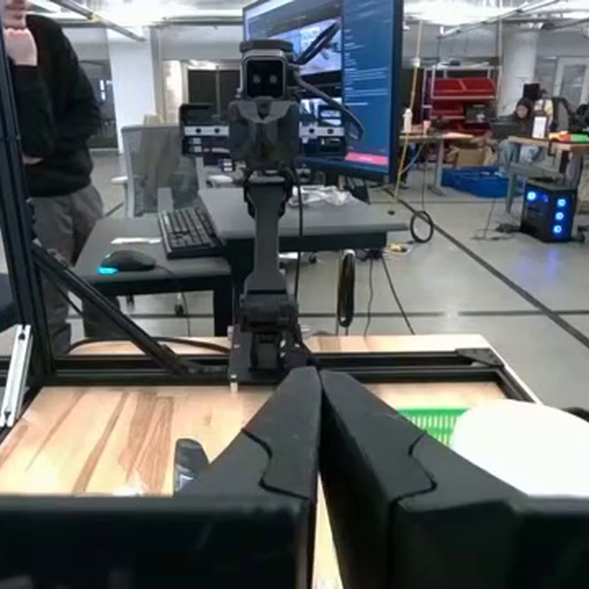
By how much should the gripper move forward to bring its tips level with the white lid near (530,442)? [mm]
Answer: Still 202 mm.
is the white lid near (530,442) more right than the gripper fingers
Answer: Yes.
